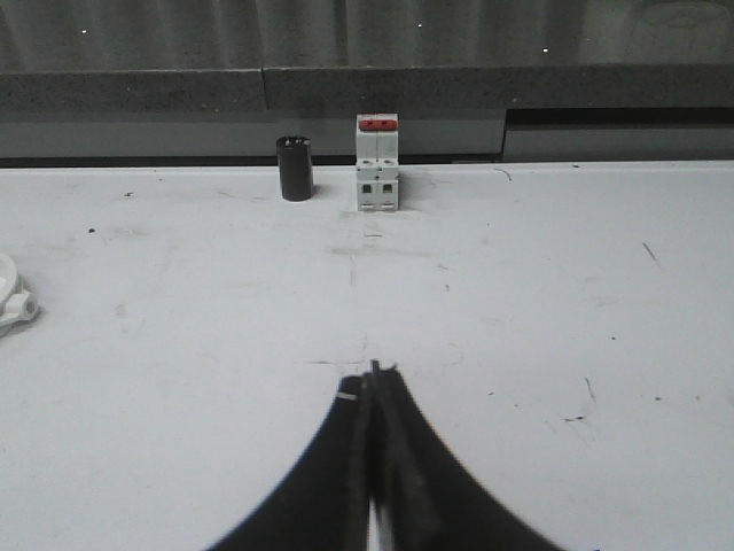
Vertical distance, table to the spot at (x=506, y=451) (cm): 0.0
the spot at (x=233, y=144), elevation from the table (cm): 2.1
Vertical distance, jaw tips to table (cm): 15.0
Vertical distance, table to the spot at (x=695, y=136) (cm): 2.3
